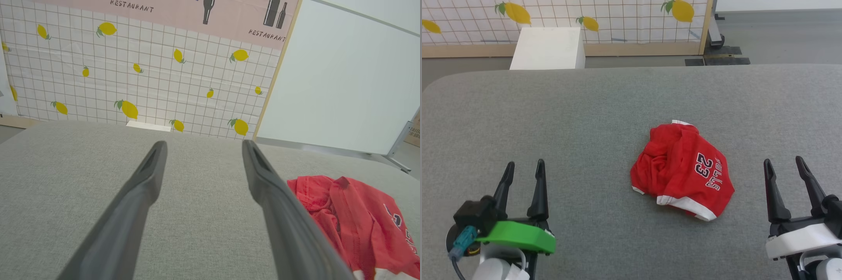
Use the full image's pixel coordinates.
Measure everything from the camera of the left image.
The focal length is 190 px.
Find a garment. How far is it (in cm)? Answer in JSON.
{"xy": [356, 222], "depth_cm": 22.0}
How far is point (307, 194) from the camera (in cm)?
28.5
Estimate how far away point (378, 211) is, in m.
0.23
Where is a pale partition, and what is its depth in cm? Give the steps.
Position in the image: (349, 78)
Edges: (334, 147), (377, 22)
Apparent span = sqrt((377 - 334)^2 + (147 - 22)^2) = 132 px
True span ≈ 76.1 cm
Depth = focal length * true span / apparent span = 190 * 76.1 / 132 = 109.5 cm
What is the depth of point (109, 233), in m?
0.06
